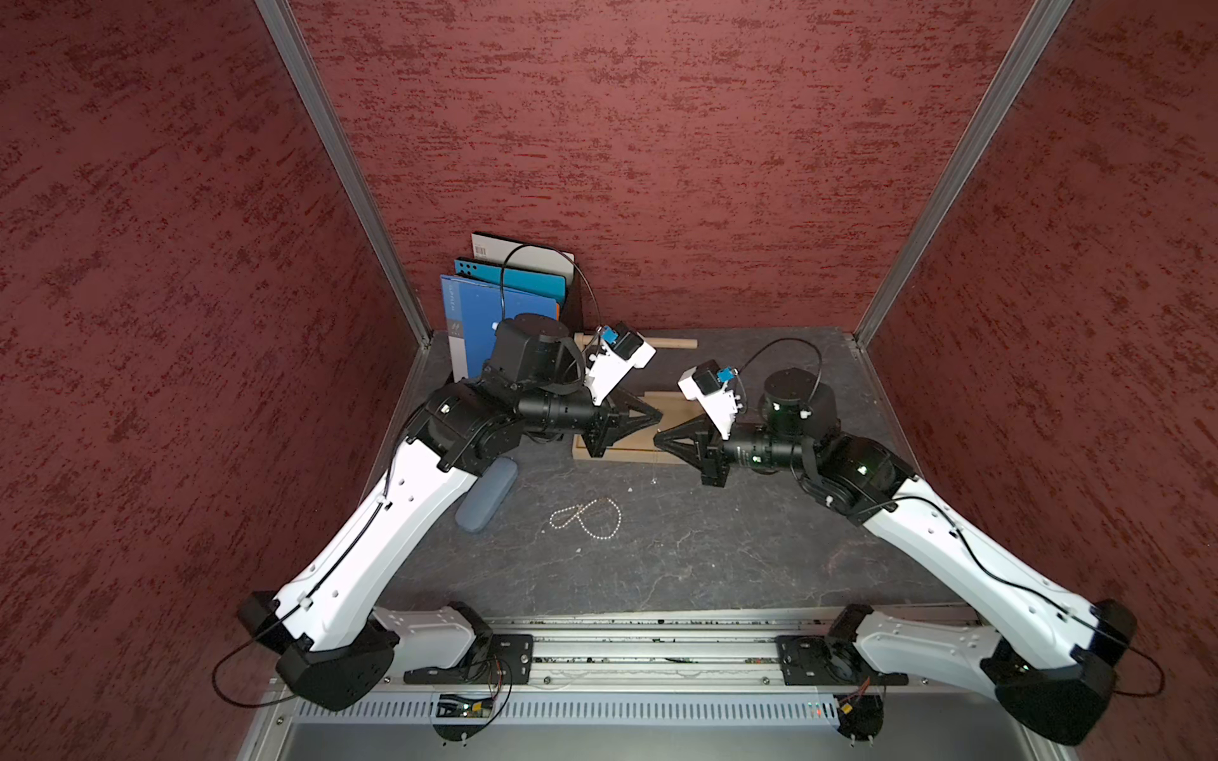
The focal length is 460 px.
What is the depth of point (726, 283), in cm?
113.5
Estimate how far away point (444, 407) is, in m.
0.43
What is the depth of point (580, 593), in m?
0.82
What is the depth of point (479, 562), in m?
0.86
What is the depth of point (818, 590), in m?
0.83
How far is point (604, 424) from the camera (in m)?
0.50
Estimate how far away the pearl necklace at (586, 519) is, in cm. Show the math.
Actual span ≈ 14.5 cm
Edge pixels: (550, 519), (623, 519)
Span in pixels = 623 - 550 = 73 px
Depth = focal length · actual span / span in pixels = 460 · 14.5 / 73 = 91.4 cm
